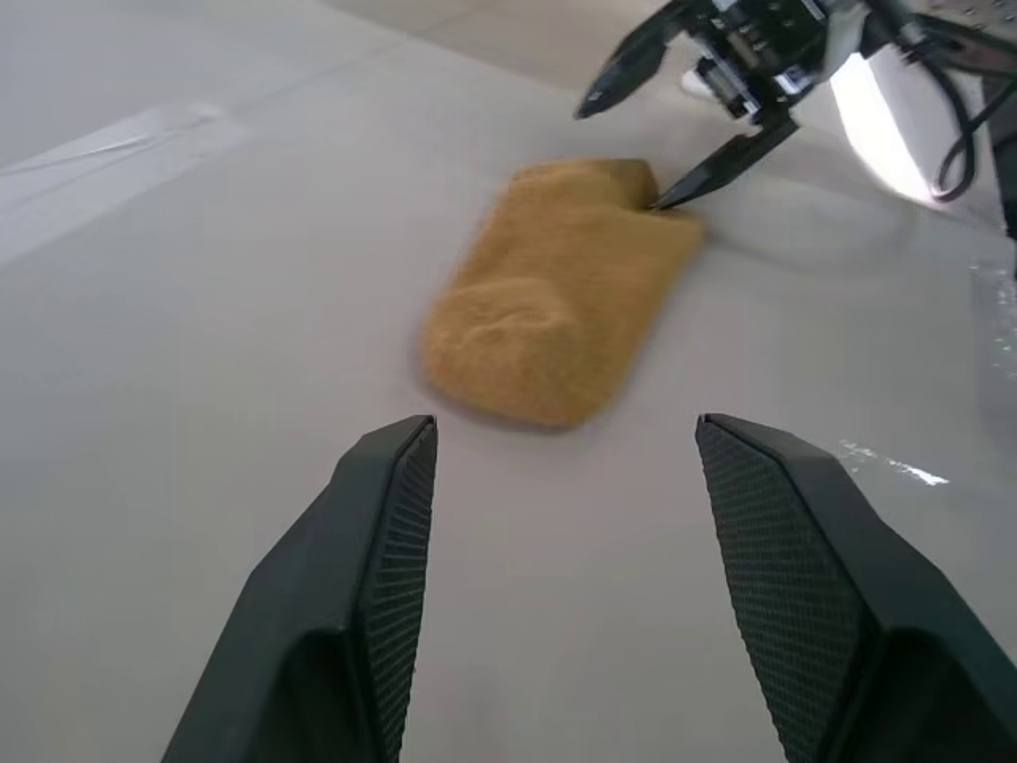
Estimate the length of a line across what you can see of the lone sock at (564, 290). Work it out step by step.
Physical span ≈ 7.6 cm
Edge pixels: (474, 240), (648, 336)
Apparent span = √((648 - 474)² + (336 - 240)²) = 199 px
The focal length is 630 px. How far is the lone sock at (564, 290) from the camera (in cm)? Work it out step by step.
Distance = focal length × physical span / apparent span = 630 × 7.6 / 199 = 24.1 cm
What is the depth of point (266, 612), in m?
0.061
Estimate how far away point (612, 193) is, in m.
0.271
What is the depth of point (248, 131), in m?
0.298
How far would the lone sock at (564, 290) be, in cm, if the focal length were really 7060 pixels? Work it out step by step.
Distance = focal length × physical span / apparent span = 7060 × 7.6 / 199 = 269.6 cm
